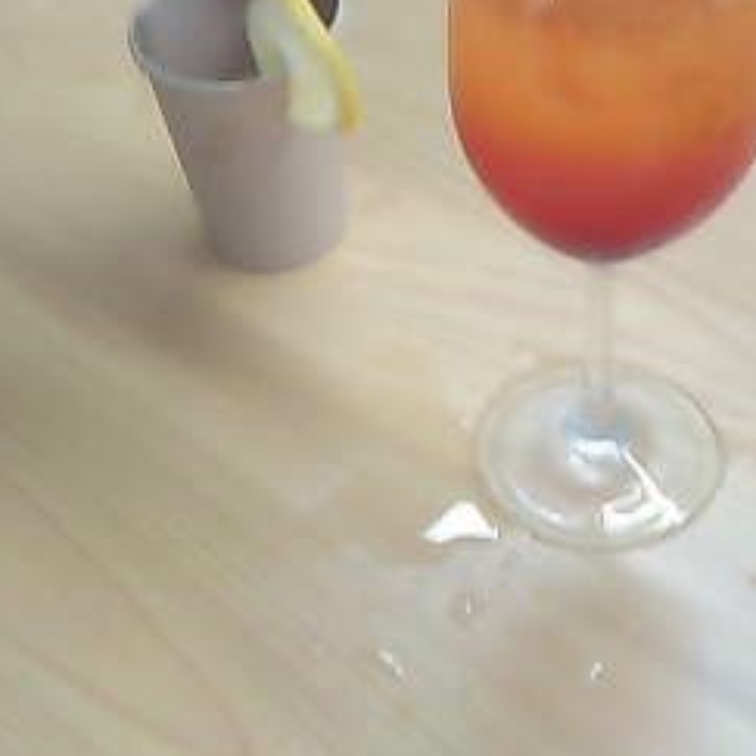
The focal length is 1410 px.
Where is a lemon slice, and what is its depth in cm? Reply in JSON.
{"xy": [290, 45], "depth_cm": 44.4}
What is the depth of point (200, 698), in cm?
40.8
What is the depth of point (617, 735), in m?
0.38
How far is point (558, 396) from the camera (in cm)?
46.2
